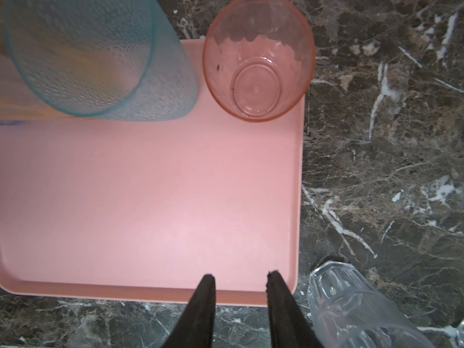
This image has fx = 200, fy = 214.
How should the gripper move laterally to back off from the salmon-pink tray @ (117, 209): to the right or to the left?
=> right
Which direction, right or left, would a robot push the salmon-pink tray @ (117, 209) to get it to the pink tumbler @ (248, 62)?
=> right
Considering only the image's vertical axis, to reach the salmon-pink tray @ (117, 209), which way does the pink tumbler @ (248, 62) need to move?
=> down
